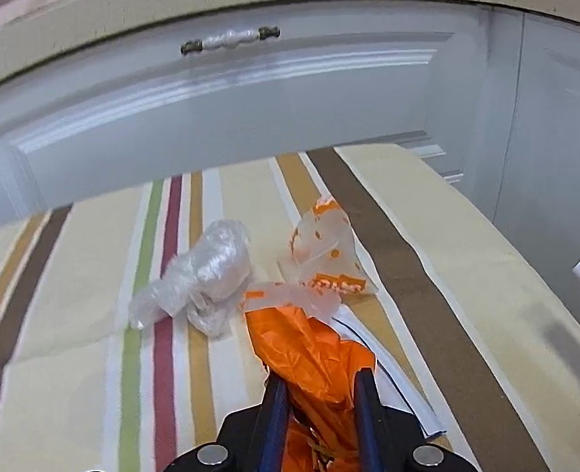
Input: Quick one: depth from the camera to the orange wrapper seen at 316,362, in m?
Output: Approx. 0.107m.
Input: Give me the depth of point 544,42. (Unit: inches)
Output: Approx. 17.3in.
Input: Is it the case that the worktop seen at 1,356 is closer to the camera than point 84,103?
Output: Yes.
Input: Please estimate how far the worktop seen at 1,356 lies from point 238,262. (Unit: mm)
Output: Approx. 191mm.
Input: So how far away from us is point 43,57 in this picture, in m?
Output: Approx. 0.365m.
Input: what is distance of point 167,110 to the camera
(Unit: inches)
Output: Approx. 18.5in.
